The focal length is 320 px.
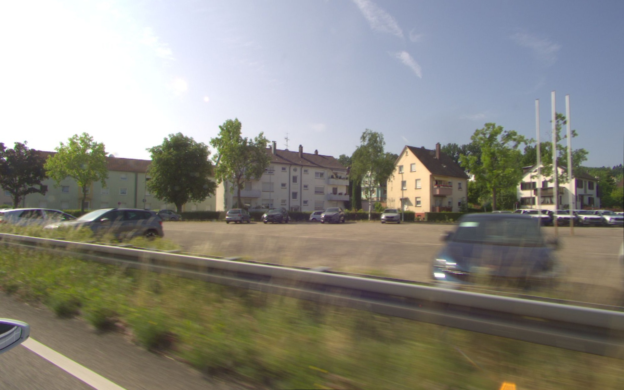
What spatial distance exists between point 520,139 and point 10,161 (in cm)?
6006

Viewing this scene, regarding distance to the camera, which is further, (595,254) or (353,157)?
(353,157)

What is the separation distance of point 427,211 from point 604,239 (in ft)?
108

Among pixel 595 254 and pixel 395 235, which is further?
pixel 395 235

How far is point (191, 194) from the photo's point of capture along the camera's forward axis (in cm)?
5355

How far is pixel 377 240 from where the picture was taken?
16004 mm

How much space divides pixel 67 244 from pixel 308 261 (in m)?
6.21

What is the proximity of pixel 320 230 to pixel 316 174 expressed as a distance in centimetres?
3582

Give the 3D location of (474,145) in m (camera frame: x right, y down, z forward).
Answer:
(20.67, -6.80, 40.79)

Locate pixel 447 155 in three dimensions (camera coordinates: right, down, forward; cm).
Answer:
(2458, -794, 5811)

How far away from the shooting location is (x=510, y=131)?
35.2 m

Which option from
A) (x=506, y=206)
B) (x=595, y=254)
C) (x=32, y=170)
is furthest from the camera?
(x=506, y=206)

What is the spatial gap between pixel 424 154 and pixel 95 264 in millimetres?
54199

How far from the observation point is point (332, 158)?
6420cm

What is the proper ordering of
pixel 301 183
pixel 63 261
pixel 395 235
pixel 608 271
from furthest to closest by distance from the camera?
1. pixel 301 183
2. pixel 395 235
3. pixel 608 271
4. pixel 63 261

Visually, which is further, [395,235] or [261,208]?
[261,208]

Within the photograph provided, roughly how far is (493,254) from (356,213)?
42.0 m

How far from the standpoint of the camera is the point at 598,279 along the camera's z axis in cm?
764

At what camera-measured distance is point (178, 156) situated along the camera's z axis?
47151 mm

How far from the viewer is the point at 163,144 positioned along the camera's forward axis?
157 ft

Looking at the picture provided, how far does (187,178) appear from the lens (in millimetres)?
47915

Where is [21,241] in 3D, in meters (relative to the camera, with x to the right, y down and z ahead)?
(-6.68, 0.89, 7.32)

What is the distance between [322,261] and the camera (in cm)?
1019
